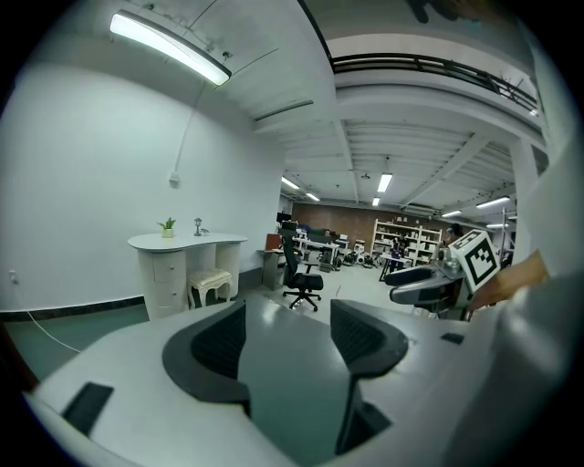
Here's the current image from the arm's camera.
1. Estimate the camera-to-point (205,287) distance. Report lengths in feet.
Maybe 3.5 feet.
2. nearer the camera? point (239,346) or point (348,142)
point (239,346)
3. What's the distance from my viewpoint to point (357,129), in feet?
5.8 feet from the camera.
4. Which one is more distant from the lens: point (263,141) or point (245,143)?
Point (263,141), it's more distant.
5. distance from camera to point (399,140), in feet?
Somewhere near 5.6 feet.
